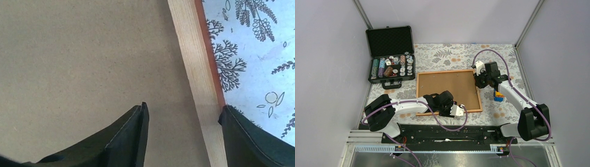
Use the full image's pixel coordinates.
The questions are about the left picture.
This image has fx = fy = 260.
**Question:** Now determine: the spot at pixel (200,166) or the spot at pixel (2,95), which is farther from the camera?
**Answer:** The spot at pixel (2,95).

**Question:** How far apart, point to point, are the spot at pixel (200,166) and the spot at pixel (177,57)? In m, please. No need to be exact.
**Answer:** About 0.08 m.

**Question:** Need the closer of the spot at pixel (177,57) and the spot at pixel (291,8) to the camera.
**Answer:** The spot at pixel (291,8).

**Question:** Let me check the distance from the spot at pixel (51,116) to the spot at pixel (291,8). In m, please. No need to be exact.
**Answer:** About 0.18 m.

